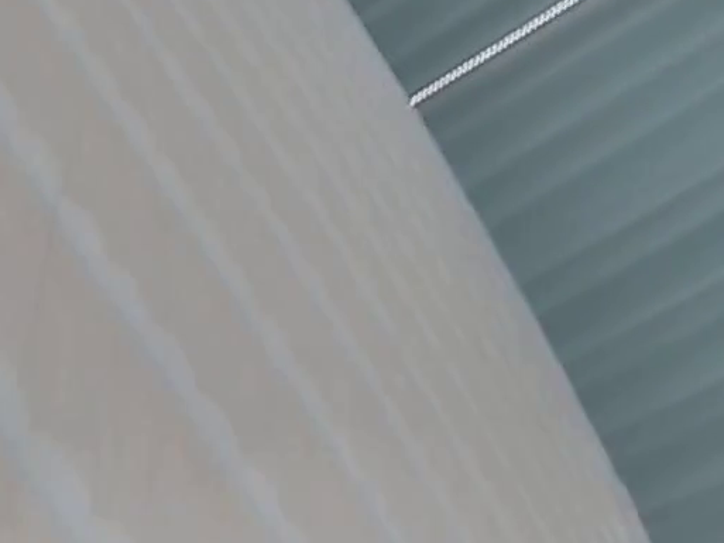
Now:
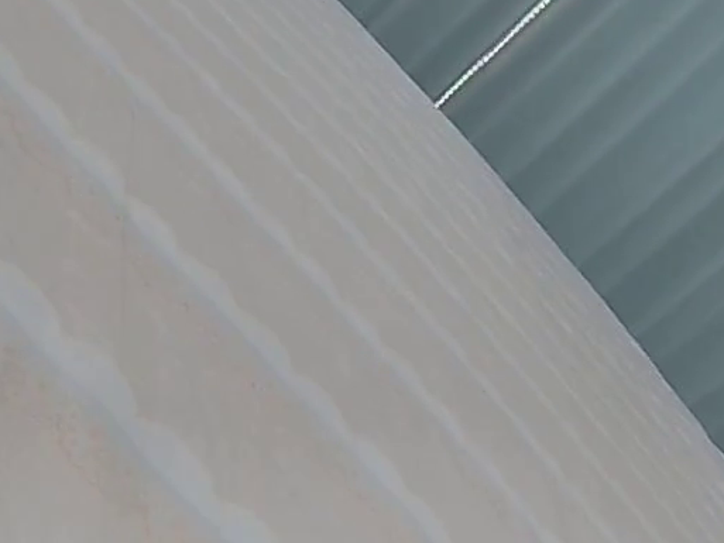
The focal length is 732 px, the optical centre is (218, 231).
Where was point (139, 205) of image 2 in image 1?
[71, 205]
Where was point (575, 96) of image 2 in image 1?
[549, 116]
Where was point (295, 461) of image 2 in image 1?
[177, 482]
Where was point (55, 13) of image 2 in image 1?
out of view
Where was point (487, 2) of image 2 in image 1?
[481, 7]
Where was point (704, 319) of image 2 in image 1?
[634, 355]
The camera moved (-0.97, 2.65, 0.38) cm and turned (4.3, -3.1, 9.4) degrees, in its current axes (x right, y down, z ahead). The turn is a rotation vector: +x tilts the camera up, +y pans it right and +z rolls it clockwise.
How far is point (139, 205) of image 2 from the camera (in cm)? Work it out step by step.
In image 1: (71, 205)
Lens distortion: small
Corrected for the turn = (71, 205) rotated by (-4.3, 3.1, -9.4) degrees = (114, 281)
Shift in y = 281 − 205 = 76 px
Pixels from centre = 281 − 231 = 50 px
Depth = (focal length × move down − pixels from centre × move ahead) / shift = (732 × 2.65 − 50 × 0.38) / 76 = (1939.8 − 19) / 76 = 1920.8 / 76 = 25.3 cm
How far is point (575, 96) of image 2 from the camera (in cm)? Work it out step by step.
In image 1: (549, 116)
Lens distortion: too large to triangulate
Estimated depth ≈ 124.4 cm
